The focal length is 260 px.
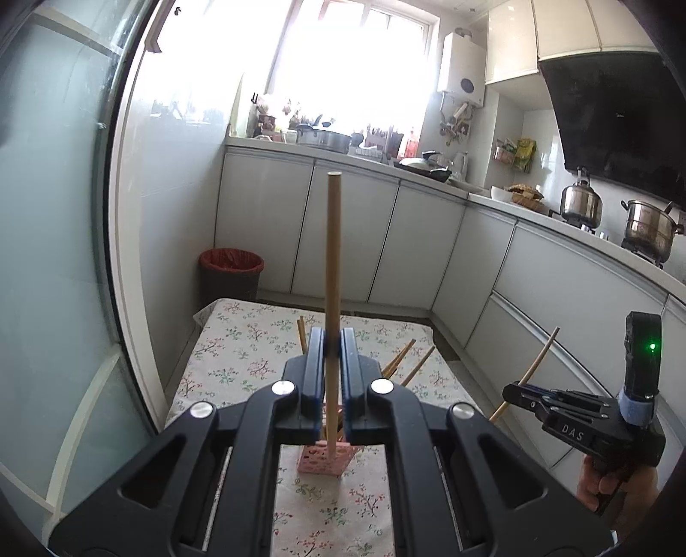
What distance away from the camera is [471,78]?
1272 mm

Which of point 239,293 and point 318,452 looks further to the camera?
point 239,293

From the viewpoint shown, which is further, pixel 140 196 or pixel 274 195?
pixel 274 195

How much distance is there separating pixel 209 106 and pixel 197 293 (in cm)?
70.7

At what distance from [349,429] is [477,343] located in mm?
1181

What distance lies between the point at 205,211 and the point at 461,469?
105.6 centimetres

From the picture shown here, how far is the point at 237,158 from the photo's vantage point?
3.296 feet

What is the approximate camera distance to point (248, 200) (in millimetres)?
1080

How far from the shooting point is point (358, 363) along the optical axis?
0.094 meters

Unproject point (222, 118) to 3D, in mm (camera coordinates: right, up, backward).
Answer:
(-412, 577, -820)

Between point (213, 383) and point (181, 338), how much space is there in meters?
0.505

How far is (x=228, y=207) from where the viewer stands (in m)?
1.079

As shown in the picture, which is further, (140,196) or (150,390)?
(150,390)

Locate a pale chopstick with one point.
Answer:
(332,256)

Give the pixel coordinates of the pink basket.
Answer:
[326,462]

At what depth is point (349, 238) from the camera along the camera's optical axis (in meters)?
1.210

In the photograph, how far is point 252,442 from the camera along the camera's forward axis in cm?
5.4

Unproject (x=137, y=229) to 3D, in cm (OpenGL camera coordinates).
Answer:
(-26.0, 5.5, -28.2)

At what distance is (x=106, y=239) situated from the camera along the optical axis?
0.699ft
